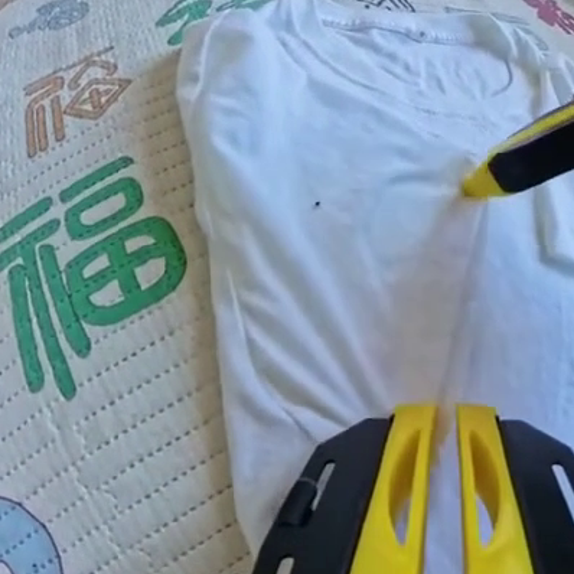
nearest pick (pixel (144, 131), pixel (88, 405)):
pixel (88, 405)
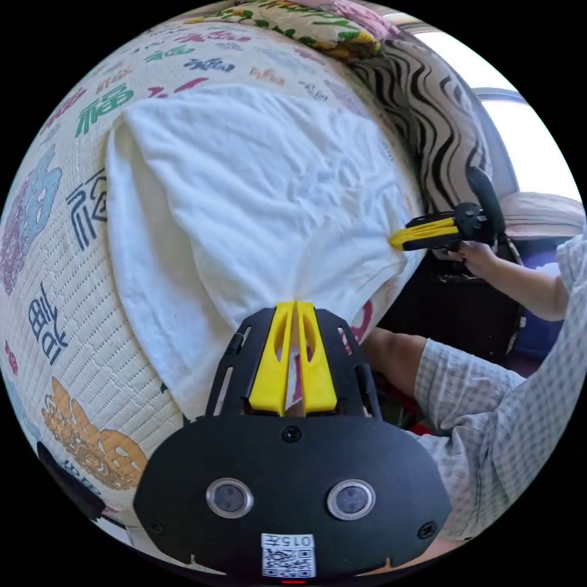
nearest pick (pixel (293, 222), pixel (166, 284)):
pixel (166, 284)
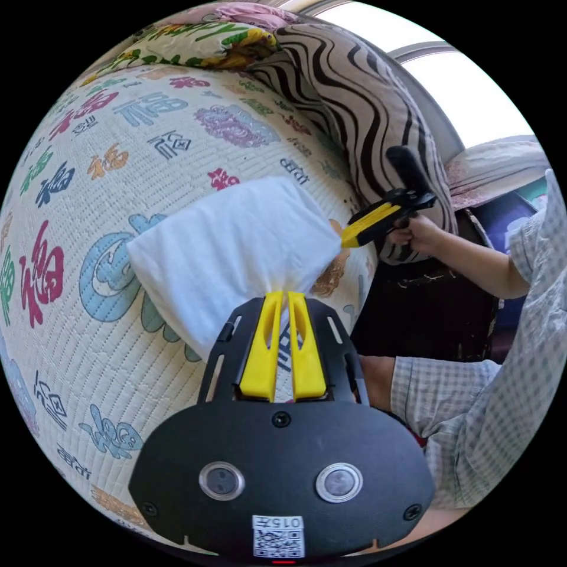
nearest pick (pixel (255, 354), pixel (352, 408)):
pixel (352, 408)
